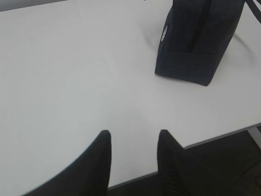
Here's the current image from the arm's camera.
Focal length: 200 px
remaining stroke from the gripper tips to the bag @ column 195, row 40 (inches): 9.9
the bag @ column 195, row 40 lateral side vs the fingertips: right
